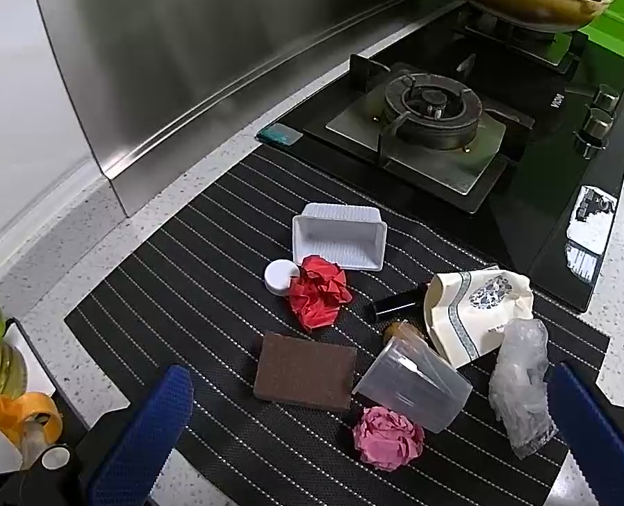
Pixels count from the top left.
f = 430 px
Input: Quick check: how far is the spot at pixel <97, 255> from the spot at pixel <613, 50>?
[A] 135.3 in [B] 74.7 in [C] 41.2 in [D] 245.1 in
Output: [C]
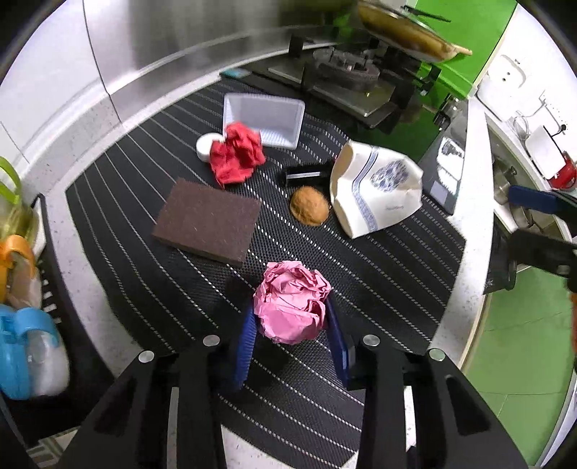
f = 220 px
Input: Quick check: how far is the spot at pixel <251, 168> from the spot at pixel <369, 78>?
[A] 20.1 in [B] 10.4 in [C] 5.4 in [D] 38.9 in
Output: [B]
